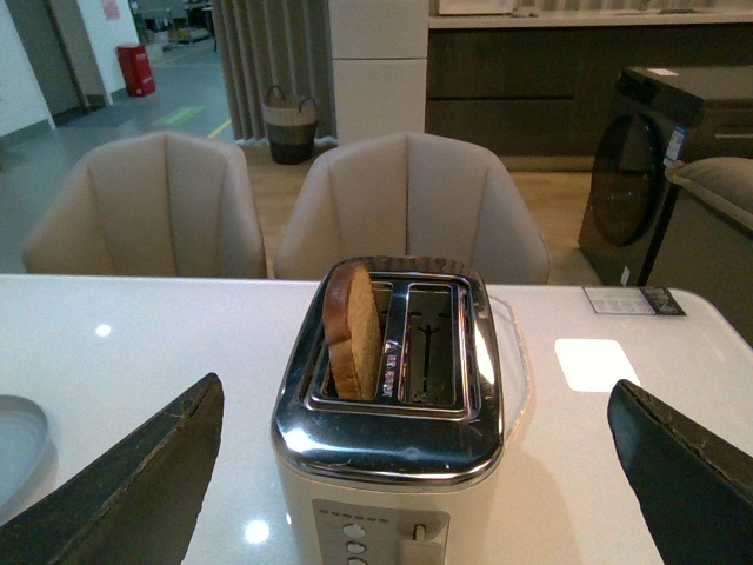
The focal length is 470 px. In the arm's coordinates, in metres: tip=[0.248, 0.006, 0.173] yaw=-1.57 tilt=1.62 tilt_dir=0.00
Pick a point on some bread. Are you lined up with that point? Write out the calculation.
Bread: pixel (354, 331)
Where the gripper would land if it went straight down: below the picture
Offset right in the picture: about -0.027 m
Offset up in the picture: about 0.211 m
Picture right, in the arm's axes = (cos(yaw), sin(yaw)) = (cos(-1.57), sin(-1.57)) = (0.001, -1.000)
Picture up, in the arm's axes = (-sin(yaw), cos(yaw)) = (1.000, 0.001)
Move = offset right * picture right + offset up * picture up = -0.027 * (0.001, -1.000) + 0.211 * (1.000, 0.001) = (0.211, 0.027) m
New position = tip + move = (0.248, 0.006) + (0.211, 0.027) = (0.459, 0.033) m
Length of the move = sqrt(0.211^2 + 0.027^2) = 0.213 m
Lined up (within 0.02 m)? 0.213 >= 0.02, so no
